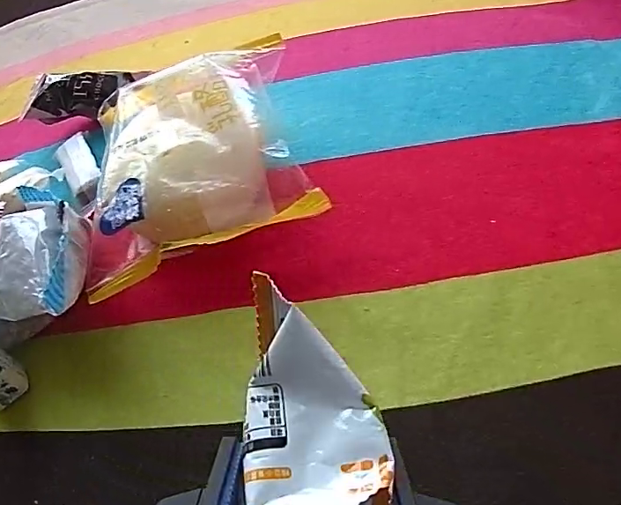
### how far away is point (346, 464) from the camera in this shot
3.7 in from the camera.

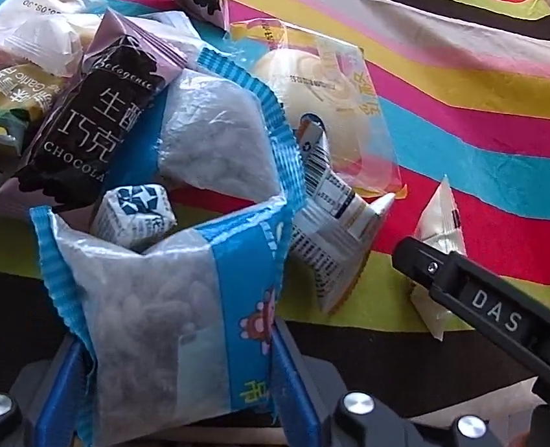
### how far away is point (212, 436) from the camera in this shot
5.2 in from the camera.

